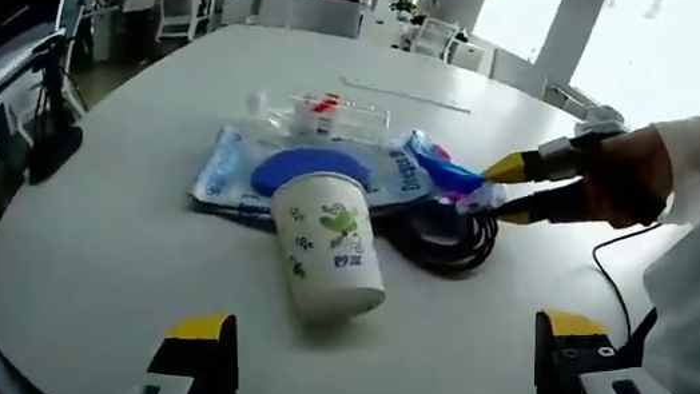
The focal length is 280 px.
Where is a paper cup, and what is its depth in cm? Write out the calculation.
Location: (319, 210)
Opposite edges: (282, 256), (372, 236)
Apparent size = sqrt((372 - 282)^2 + (256 - 236)^2) = 92 px
Real size ≈ 5.6 cm
Distance = focal length * real size / apparent size = 280 * 5.6 / 92 = 17.0 cm
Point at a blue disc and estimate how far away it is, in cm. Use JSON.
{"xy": [290, 163], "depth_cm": 26.2}
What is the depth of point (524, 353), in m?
0.184
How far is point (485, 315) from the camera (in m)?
0.207
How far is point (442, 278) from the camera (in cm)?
22.7
